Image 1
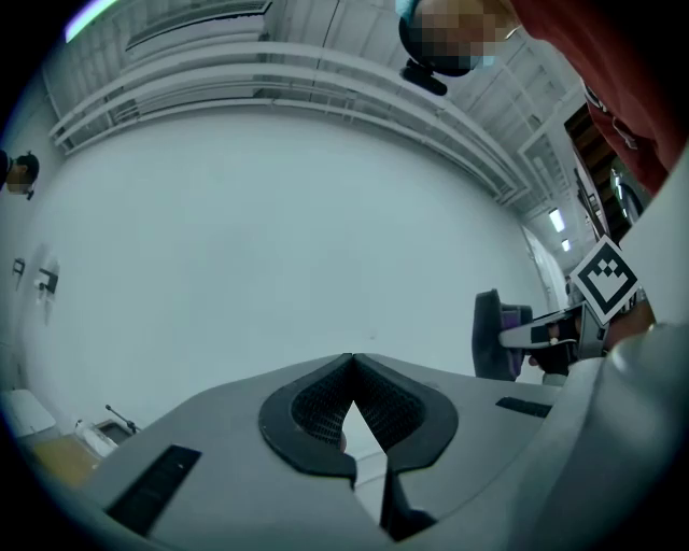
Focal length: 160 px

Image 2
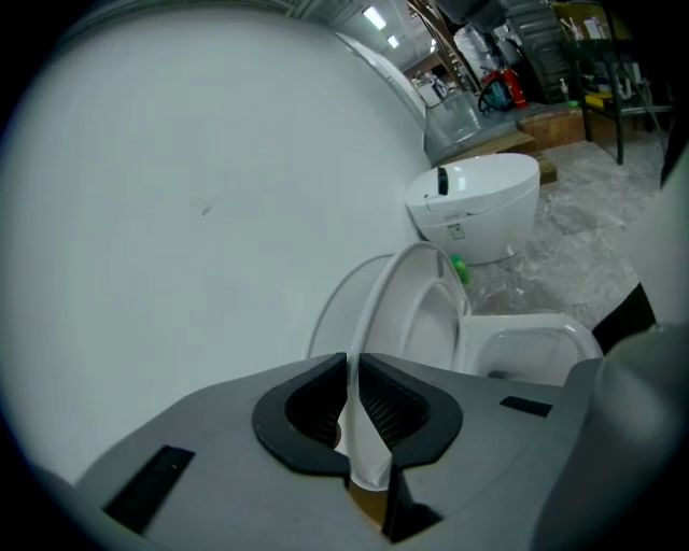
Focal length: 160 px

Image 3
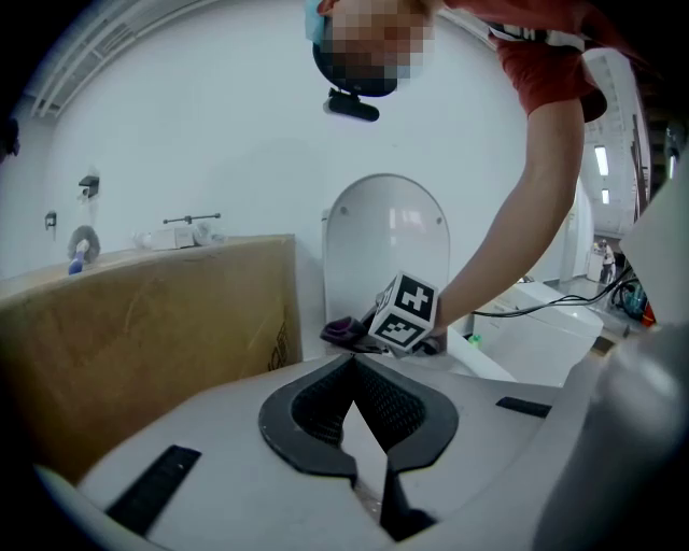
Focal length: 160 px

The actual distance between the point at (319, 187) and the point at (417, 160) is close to 42.9 centimeters.
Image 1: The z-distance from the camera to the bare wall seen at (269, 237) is 52.7 centimeters.
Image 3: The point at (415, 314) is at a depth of 19.2 centimeters.
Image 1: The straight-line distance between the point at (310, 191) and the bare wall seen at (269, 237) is 29.8 centimeters.
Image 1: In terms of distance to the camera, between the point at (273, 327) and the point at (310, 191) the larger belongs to the point at (310, 191).
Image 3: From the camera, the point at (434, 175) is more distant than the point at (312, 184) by 7.9 centimeters.
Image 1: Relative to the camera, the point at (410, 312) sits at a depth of 58.9 centimeters.
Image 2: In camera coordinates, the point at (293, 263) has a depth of 36.7 centimeters.
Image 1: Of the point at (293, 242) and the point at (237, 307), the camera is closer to the point at (237, 307).
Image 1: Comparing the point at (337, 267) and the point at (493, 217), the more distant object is the point at (493, 217).
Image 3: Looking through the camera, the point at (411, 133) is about 53.3 centimeters away.
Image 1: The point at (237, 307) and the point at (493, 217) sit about 220.8 centimeters from each other.
